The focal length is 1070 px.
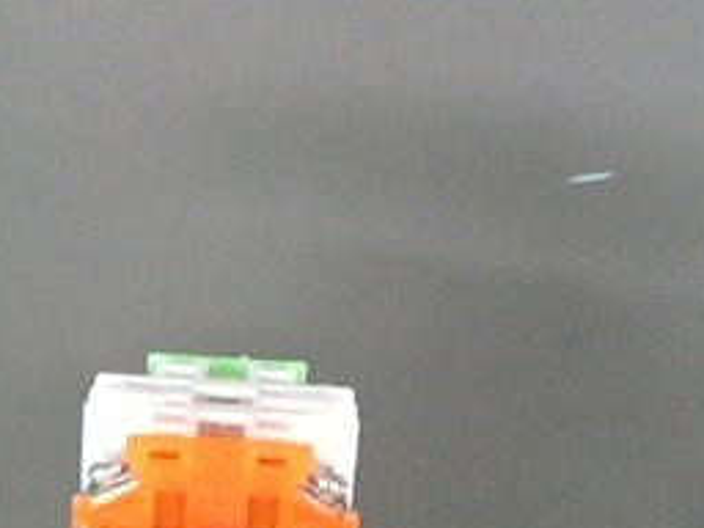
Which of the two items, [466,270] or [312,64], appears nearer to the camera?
[312,64]

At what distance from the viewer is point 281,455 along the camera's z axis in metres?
0.14

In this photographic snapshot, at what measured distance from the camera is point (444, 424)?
0.43 m

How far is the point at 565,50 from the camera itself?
1.240 feet

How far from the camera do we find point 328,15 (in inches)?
14.51

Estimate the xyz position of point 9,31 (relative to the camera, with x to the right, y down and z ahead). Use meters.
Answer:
(-0.119, -0.081, 0.363)

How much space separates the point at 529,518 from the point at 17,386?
0.700 feet

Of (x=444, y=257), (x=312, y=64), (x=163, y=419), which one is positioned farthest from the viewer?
(x=444, y=257)

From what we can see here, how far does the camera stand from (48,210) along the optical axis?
0.39 meters

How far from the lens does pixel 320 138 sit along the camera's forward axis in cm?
38.3

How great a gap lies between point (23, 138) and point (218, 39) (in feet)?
0.26

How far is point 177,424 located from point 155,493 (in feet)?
0.04

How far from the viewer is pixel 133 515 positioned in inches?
5.43

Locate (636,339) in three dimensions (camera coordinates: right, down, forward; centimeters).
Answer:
(10.9, 2.9, 41.8)

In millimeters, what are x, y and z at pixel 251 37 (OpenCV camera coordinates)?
(-35, -79, 370)

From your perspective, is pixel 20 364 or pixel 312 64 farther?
pixel 20 364

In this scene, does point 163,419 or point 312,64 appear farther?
point 312,64

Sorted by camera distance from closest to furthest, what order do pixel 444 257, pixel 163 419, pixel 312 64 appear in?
pixel 163 419, pixel 312 64, pixel 444 257

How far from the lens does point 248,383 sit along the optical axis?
6.25 inches

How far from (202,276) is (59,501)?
116mm

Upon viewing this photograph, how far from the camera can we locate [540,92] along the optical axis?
1.256 feet

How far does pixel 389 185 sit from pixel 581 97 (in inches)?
2.95

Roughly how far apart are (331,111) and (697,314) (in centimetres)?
16.2
